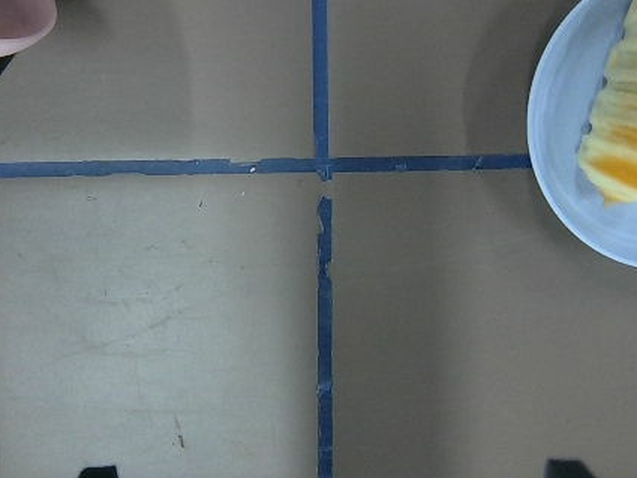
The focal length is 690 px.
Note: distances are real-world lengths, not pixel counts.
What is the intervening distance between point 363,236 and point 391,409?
127mm

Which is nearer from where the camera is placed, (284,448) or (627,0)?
(627,0)

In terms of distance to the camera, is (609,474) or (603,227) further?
(609,474)

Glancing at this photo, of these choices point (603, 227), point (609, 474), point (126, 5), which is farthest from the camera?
point (609, 474)

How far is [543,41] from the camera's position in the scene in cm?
47.4

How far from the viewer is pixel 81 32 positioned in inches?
17.66

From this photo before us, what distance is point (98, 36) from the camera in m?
0.450

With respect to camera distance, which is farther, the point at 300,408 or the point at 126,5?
the point at 300,408

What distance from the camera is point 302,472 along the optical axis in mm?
504

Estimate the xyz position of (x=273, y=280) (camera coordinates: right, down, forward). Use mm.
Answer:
(-31, 29, 483)

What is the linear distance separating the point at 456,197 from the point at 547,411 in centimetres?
17.0

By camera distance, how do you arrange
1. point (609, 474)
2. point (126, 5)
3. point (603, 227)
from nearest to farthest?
point (126, 5)
point (603, 227)
point (609, 474)

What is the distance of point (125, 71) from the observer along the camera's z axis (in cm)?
45.4

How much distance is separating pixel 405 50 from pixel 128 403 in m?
0.311

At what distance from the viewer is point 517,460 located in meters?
0.515

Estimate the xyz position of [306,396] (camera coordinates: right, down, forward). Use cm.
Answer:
(-0.9, 11.2, 49.6)

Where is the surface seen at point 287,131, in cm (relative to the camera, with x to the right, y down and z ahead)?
(-2.1, -7.3, 46.9)

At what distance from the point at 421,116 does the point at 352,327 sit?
153 mm

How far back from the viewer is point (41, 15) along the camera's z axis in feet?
1.279

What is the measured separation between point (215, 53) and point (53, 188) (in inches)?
5.61

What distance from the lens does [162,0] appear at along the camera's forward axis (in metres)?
0.450

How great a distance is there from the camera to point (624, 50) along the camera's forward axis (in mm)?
453
